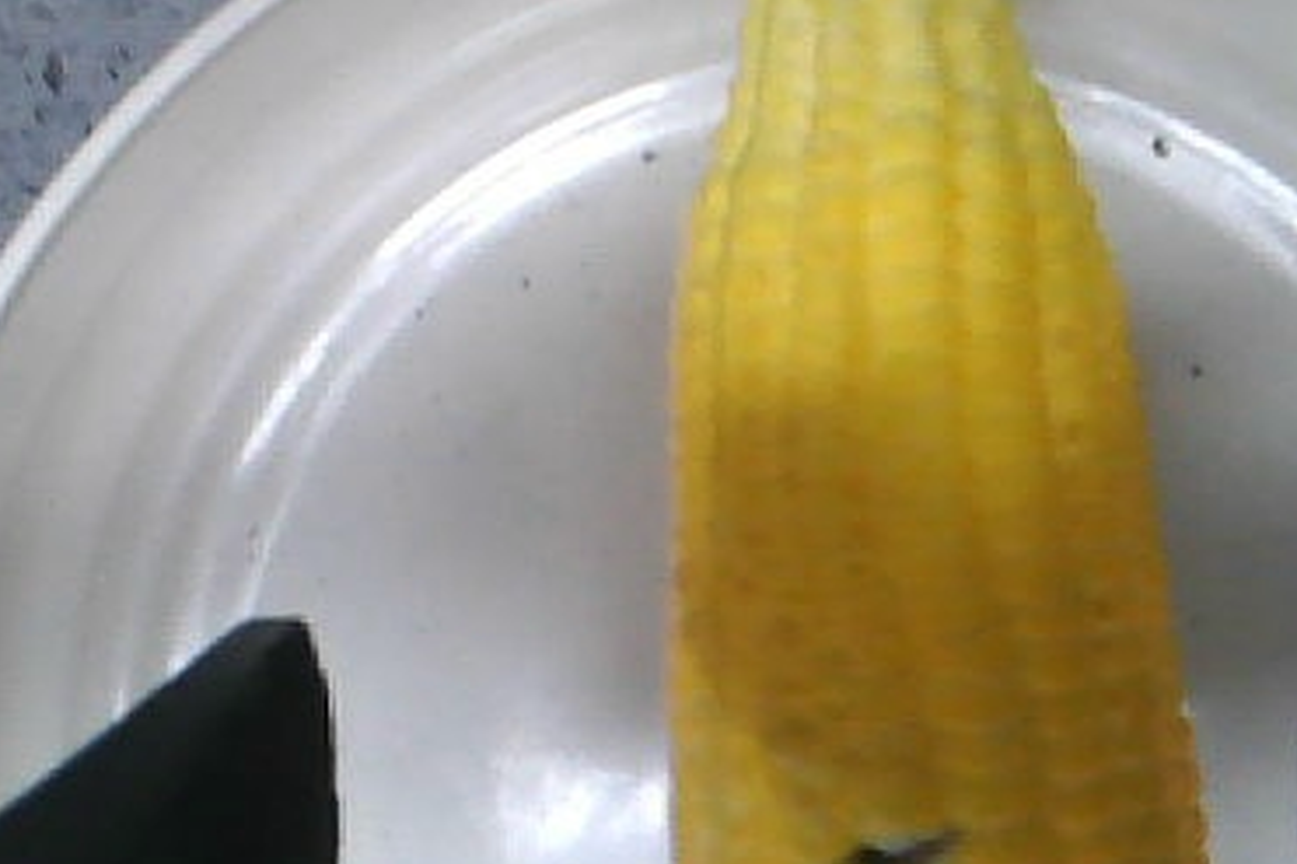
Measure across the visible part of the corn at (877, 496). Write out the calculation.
True size: about 4.1 cm
Edges: (678, 513), (1149, 474)
Size in pixels = sqrt((1149 - 678)^2 + (513 - 474)^2) = 473 px
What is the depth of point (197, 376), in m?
0.184
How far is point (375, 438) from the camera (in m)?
0.191
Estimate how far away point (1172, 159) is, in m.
0.189
